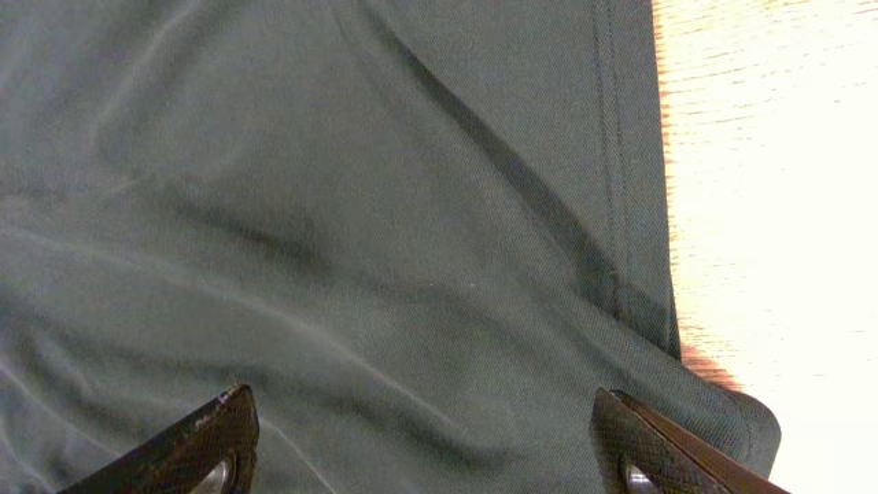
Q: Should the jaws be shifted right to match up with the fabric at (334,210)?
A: nope
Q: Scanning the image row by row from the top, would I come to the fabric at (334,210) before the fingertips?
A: yep
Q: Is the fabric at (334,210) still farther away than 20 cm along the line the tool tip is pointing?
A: nope
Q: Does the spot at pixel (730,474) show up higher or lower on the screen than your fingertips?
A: lower
